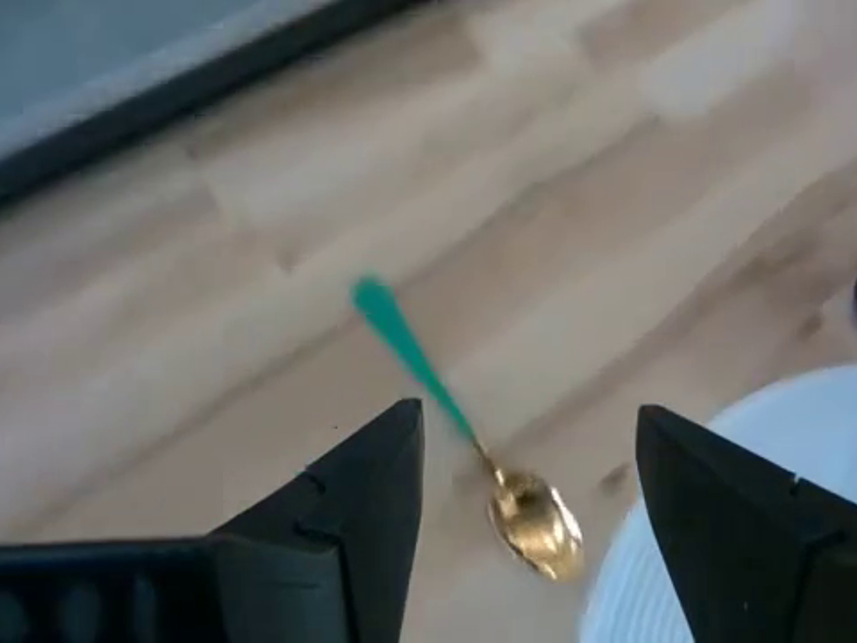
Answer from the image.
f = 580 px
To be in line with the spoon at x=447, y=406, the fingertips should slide 3.0 centimetres left.
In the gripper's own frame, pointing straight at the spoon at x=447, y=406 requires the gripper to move down.
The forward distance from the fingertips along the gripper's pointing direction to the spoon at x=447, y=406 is 16.0 centimetres.
